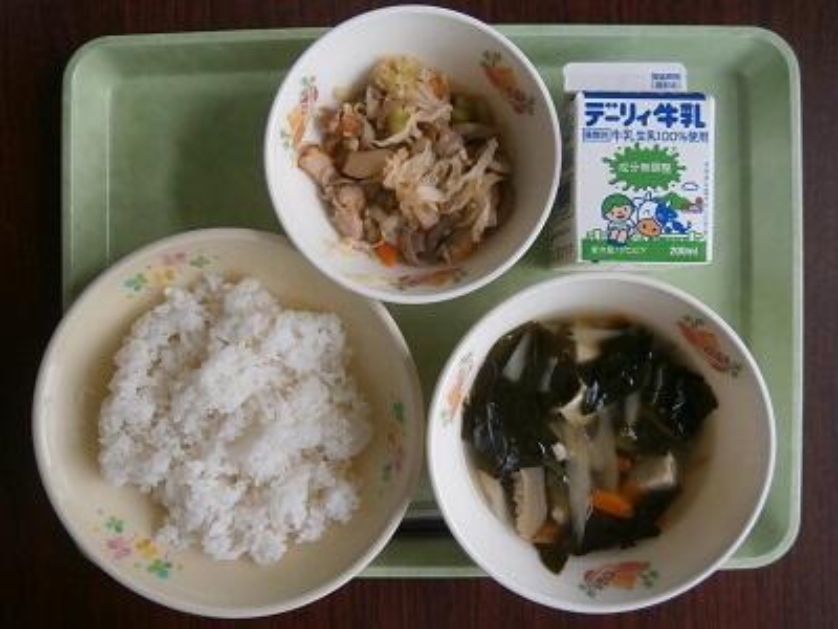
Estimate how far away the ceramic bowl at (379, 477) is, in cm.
29.6
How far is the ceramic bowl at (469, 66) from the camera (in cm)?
29.4
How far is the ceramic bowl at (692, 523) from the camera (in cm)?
29.2
